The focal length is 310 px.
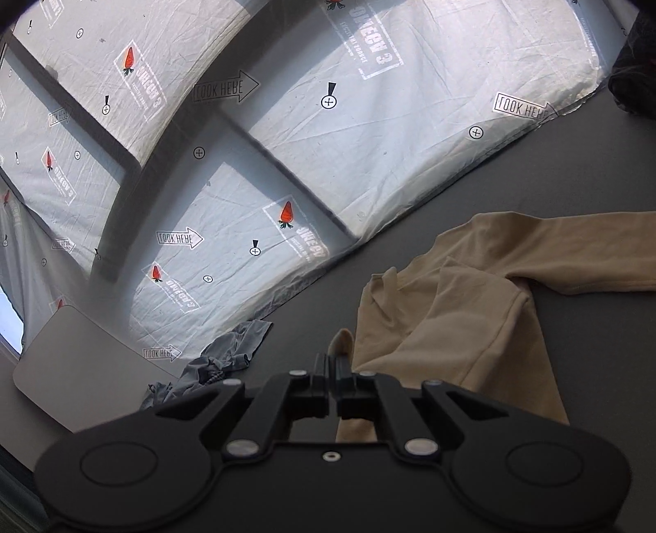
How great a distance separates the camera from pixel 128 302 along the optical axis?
0.905 meters

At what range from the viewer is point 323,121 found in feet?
1.701

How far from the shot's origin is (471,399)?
0.076 metres

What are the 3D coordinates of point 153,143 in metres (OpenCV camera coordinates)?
(-0.420, -0.328, 0.562)

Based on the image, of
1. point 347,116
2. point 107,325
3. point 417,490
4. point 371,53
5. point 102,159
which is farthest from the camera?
point 107,325

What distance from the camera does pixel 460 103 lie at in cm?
48.6

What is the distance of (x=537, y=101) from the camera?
43.1 cm

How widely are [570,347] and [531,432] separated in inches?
9.30

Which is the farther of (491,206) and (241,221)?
(241,221)

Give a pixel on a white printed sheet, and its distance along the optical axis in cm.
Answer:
(328, 122), 51.9 cm

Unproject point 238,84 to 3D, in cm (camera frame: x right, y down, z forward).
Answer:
(-18.6, -38.5, 47.3)

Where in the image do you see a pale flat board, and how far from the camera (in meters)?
(82,376), 0.691 meters

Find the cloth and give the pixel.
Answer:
(342,342)

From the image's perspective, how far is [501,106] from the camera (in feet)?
1.547

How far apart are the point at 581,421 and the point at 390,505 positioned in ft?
0.779

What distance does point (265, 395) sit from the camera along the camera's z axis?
81mm

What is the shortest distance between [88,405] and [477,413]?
3.413 ft

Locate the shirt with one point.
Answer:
(451, 320)

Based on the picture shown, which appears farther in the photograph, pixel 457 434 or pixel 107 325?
pixel 107 325

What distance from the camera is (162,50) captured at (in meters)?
0.432

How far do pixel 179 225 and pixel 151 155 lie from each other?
0.650 ft
